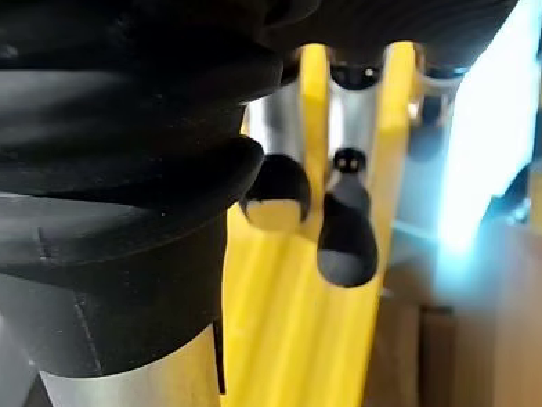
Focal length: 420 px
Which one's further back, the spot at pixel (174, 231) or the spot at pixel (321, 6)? The spot at pixel (321, 6)
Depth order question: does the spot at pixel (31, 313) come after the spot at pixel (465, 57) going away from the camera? No
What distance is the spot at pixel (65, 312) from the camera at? About 0.070 m
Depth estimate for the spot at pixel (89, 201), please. About 0.059 m
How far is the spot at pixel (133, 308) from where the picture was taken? About 0.072 m
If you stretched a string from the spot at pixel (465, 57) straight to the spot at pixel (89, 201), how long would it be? About 0.099 m
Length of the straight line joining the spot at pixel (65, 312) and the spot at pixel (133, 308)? About 0.010 m
